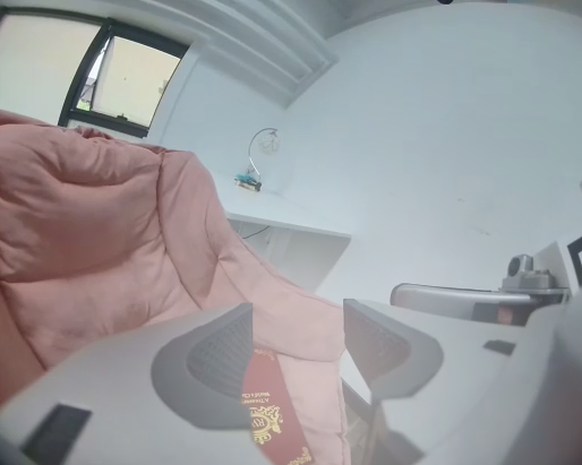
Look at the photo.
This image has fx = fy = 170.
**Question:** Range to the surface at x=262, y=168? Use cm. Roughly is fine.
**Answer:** About 156 cm

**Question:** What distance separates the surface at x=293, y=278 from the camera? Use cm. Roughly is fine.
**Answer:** About 105 cm

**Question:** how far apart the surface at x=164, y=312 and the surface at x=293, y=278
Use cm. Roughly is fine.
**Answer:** About 80 cm

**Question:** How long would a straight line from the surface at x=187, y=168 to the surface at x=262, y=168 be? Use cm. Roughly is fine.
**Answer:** About 125 cm

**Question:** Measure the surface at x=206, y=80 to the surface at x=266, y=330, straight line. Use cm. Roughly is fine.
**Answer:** About 167 cm

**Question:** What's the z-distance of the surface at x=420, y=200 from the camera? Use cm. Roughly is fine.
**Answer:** About 56 cm

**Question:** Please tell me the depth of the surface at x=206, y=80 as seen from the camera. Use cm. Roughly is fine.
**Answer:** About 98 cm

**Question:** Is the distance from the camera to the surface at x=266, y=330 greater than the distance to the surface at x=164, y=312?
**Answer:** Yes

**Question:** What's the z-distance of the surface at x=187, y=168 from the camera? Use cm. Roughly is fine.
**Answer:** About 40 cm

